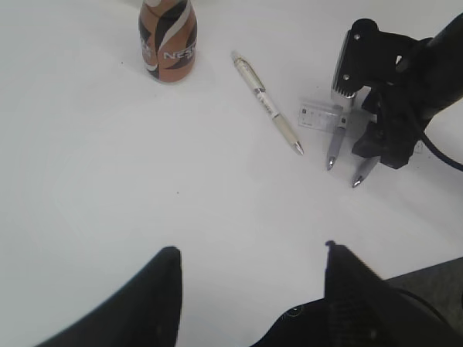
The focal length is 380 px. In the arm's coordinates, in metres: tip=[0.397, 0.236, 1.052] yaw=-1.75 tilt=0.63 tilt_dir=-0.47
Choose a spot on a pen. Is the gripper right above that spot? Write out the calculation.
Pen: pixel (244, 69)
Spot straight below the gripper: (194, 266)
Gap right in the image ≈ 0.051 m
Gap up in the image ≈ 0.230 m
Image right, in the arm's axes = (cos(yaw), sin(yaw)) = (cos(-1.75), sin(-1.75)) = (-0.178, -0.984)
Image up, in the arm's axes = (-sin(yaw), cos(yaw)) = (0.984, -0.178)
Move = gap right × image right + gap up × image up = 0.051 × (-0.178, -0.984) + 0.230 × (0.984, -0.178) = (0.217, -0.091) m
Target = tip + move = (0.397, 0.236) + (0.217, -0.091) = (0.614, 0.145) m
Length of the move = √(0.217² + (-0.091)²) = 0.235 m
Lined up (within 0.02 m)? 0.235 ≥ 0.02, so no
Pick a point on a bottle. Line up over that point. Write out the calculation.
Bottle: pixel (167, 21)
Spot straight below the gripper: (194, 266)
Gap right in the image ≈ -0.039 m
Gap up in the image ≈ 0.213 m
Image right, in the arm's axes = (cos(yaw), sin(yaw)) = (cos(-1.75), sin(-1.75)) = (-0.178, -0.984)
Image up, in the arm's axes = (-sin(yaw), cos(yaw)) = (0.984, -0.178)
Move = gap right × image right + gap up × image up = -0.039 × (-0.178, -0.984) + 0.213 × (0.984, -0.178) = (0.217, 0.000) m
Target = tip + move = (0.397, 0.236) + (0.217, 0.000) = (0.614, 0.236) m
Length of the move = √(0.217² + 0.000²) = 0.217 m
Lined up before the move (within 0.02 m)? 0.217 ≥ 0.02, so no
